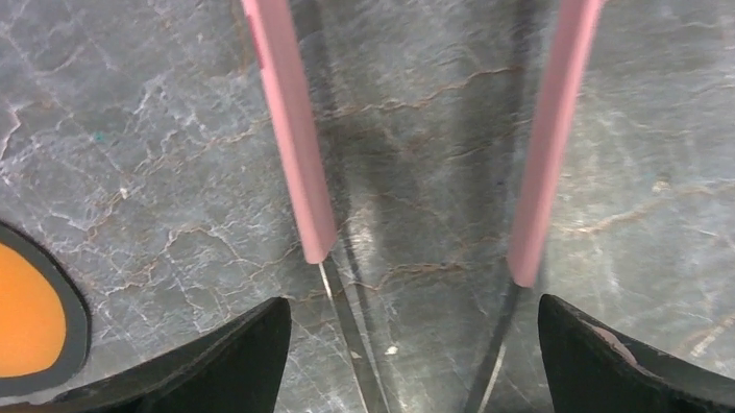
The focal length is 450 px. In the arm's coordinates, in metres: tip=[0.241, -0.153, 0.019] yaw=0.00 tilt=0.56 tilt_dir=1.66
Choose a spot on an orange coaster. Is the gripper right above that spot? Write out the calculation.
Orange coaster: at (28, 313)
Going straight down, the gripper lands at: (413, 296)
Error right in the image ≈ -0.145 m
Error up in the image ≈ -0.009 m
Image right, in the arm's axes = (cos(yaw), sin(yaw)) = (cos(0.00), sin(0.00)) = (1.000, 0.000)
Image up, in the arm's axes = (-sin(yaw), cos(yaw)) = (0.000, 1.000)
Move = error right × image right + error up × image up = -0.145 × (1.000, 0.000) + (-0.009) × (0.000, 1.000) = (-0.145, -0.009) m
Goal = tip + move = (0.241, -0.153) + (-0.145, -0.009) = (0.096, -0.162) m
Distance to move = √((-0.145)² + (-0.009)²) = 0.145 m
Lined up (within 0.02 m)? 0.145 ≥ 0.02, so no
